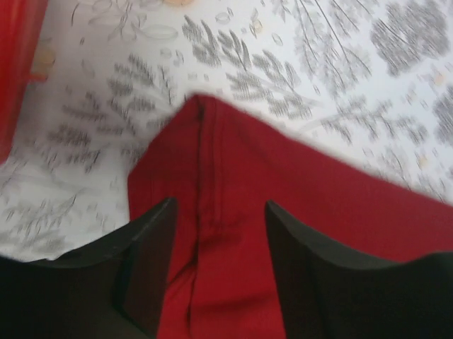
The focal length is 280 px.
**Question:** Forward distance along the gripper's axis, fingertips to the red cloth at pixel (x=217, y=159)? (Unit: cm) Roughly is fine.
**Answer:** Around 5 centimeters to go.

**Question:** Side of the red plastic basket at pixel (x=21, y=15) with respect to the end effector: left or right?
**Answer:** The red plastic basket at pixel (x=21, y=15)? left.

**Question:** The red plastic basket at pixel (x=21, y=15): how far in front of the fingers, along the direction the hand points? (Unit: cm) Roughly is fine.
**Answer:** Approx. 2 centimeters.

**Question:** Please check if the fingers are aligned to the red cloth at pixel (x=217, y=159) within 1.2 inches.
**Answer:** Yes.

